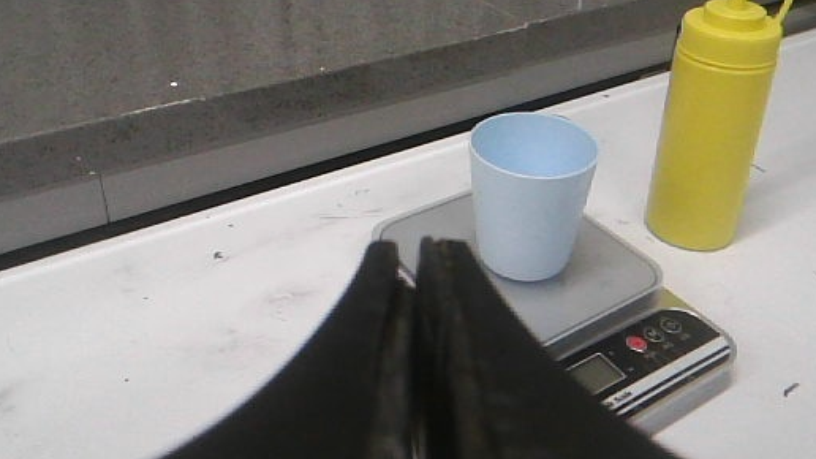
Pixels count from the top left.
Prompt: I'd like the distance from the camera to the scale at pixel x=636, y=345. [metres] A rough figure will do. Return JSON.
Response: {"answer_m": 0.45}

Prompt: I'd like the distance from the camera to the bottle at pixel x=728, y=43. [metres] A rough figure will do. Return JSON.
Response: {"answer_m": 0.49}

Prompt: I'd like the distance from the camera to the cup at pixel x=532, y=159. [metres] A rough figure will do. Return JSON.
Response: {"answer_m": 0.49}

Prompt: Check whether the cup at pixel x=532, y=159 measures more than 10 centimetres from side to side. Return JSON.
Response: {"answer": false}

